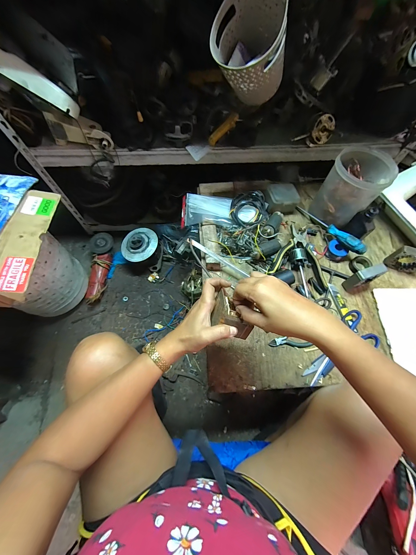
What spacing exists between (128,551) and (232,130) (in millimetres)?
803

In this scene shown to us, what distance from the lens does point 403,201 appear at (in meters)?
0.624

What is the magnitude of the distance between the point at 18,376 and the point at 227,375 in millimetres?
831

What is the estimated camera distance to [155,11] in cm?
55.0

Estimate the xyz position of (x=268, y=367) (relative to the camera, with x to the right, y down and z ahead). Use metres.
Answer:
(0.137, 0.206, 0.494)

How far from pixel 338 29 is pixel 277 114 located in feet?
0.843

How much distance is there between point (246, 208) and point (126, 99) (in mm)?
425

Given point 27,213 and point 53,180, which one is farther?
point 53,180

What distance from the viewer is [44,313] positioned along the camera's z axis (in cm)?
76.2

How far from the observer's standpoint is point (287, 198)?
0.628 meters

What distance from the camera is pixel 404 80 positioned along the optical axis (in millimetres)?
517

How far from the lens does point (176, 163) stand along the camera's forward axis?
69.2 cm

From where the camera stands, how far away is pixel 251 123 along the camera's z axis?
69.6 centimetres

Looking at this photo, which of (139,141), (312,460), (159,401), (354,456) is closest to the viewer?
(354,456)

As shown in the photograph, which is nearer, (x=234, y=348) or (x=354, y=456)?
(x=354, y=456)

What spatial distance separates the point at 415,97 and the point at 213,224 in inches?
26.83

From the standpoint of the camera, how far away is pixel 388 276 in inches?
23.15

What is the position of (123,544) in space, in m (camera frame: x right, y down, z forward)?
(-0.076, 0.240, 0.195)

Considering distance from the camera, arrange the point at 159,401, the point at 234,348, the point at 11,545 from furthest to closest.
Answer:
the point at 159,401 > the point at 234,348 > the point at 11,545

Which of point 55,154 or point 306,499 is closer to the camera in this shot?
point 306,499

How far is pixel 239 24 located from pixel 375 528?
117.9 cm

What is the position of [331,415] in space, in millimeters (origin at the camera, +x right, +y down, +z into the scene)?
(214, 239, 375)

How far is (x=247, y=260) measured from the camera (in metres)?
0.609
